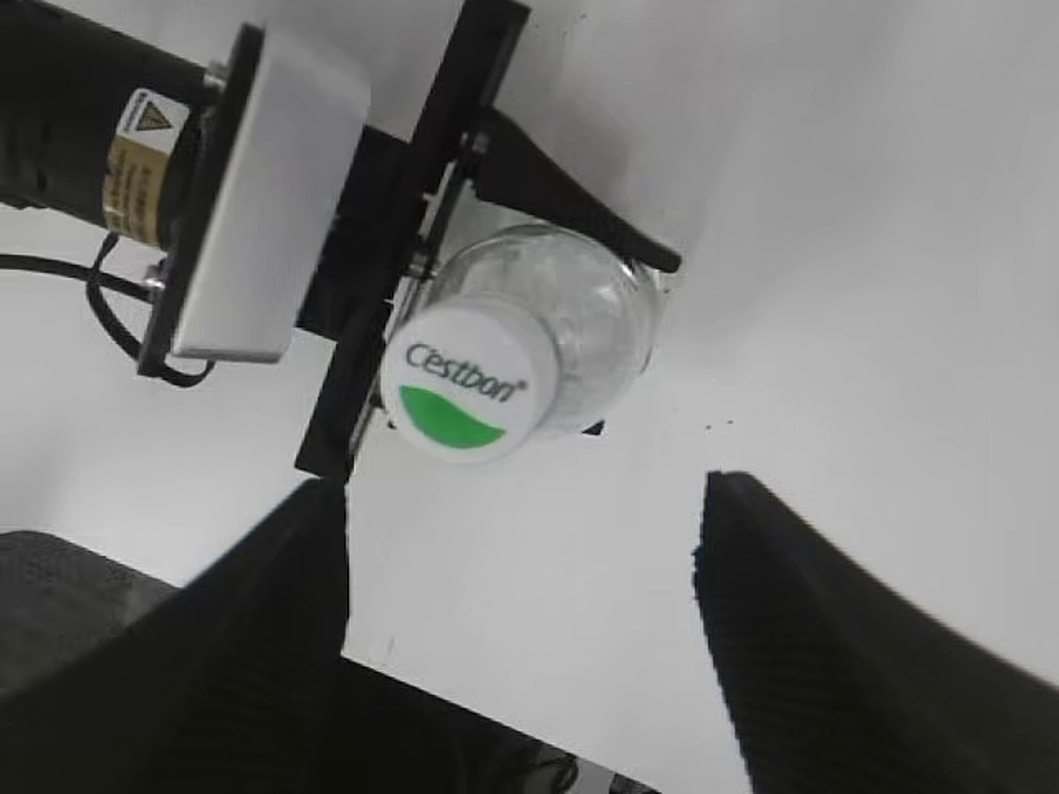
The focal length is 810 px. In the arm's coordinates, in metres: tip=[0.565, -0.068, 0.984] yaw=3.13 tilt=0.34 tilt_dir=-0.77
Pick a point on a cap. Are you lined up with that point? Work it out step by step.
Cap: pixel (467, 379)
Where the gripper would land: (612, 389)
Error right in the image ≈ -0.018 m
Error up in the image ≈ 0.016 m
Image right, in the arm's axes = (cos(yaw), sin(yaw)) = (cos(3.13), sin(3.13)) = (-1.000, 0.012)
Image up, in the arm's axes = (-sin(yaw), cos(yaw)) = (-0.012, -1.000)
Move = error right × image right + error up × image up = -0.018 × (-1.000, 0.012) + 0.016 × (-0.012, -1.000) = (0.018, -0.016) m
Target = tip + move = (0.565, -0.068) + (0.018, -0.016) = (0.583, -0.084) m
Length of the move = √(0.018² + (-0.016)²) = 0.024 m
Lined up (within 0.02 m)? 0.024 ≥ 0.02, so no
